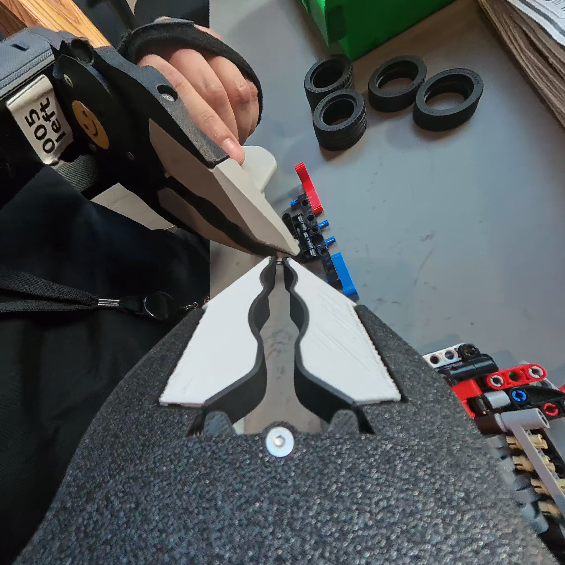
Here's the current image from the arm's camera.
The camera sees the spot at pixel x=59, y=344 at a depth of eighteen centimetres.
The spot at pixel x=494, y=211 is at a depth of sixteen centimetres.
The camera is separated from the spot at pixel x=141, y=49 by thirteen centimetres.
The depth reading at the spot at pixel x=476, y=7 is twenty-one centimetres.
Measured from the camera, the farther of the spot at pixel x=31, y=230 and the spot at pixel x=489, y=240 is the spot at pixel x=31, y=230.
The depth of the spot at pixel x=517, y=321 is fourteen centimetres.
